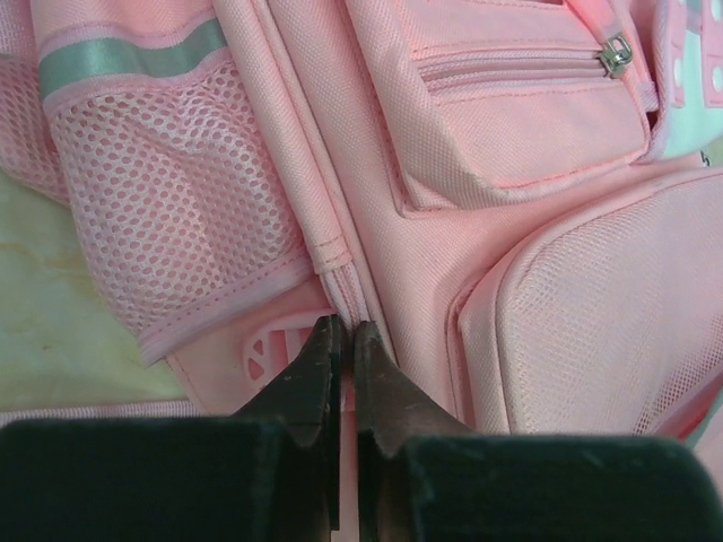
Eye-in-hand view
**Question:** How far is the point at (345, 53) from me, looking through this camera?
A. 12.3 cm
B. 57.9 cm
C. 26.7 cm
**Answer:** A

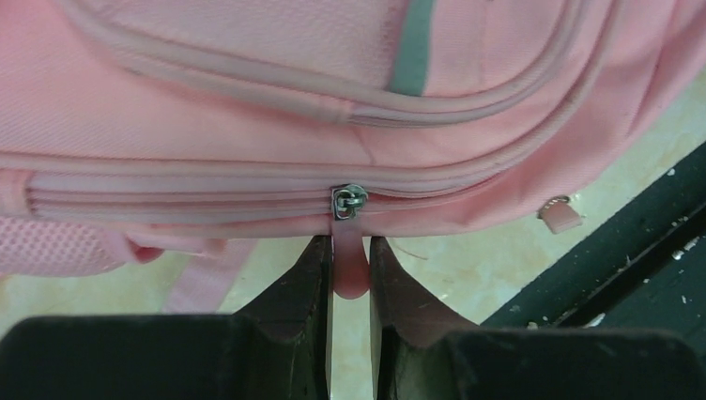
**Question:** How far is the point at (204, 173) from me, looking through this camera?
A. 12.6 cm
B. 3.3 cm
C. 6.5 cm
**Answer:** A

